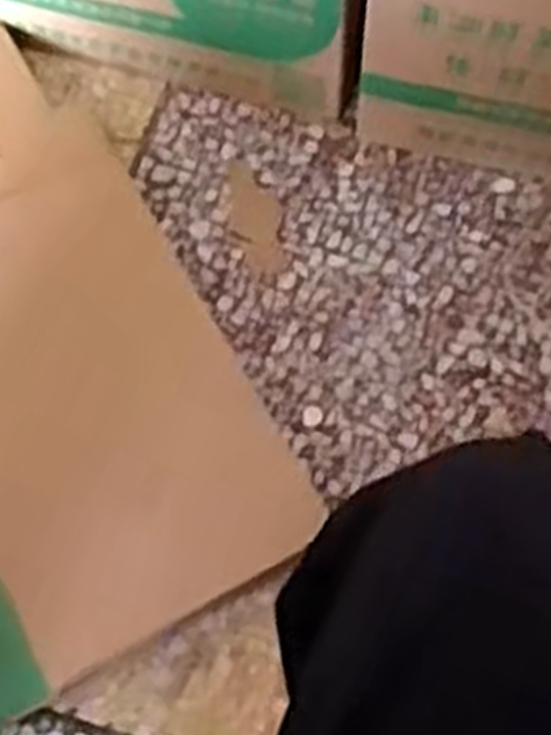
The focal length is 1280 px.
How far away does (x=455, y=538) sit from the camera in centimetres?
46.9

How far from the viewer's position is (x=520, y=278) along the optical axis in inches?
41.50

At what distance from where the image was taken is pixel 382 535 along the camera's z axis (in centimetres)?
48.4

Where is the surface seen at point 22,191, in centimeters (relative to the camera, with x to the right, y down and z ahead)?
(-20.9, -14.5, 104.2)

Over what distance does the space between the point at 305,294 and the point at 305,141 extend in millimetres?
155

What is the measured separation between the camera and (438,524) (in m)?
0.472

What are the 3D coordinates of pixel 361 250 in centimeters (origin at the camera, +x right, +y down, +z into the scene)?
(7.2, -9.8, 106.6)

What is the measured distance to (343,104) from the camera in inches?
43.07

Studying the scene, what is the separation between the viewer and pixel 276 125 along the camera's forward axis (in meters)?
1.123

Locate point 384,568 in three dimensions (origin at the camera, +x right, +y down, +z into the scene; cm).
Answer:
(4.0, 7.2, 48.1)

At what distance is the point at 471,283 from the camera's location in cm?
105.3

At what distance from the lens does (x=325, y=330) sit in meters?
1.032

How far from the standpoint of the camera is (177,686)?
0.913m
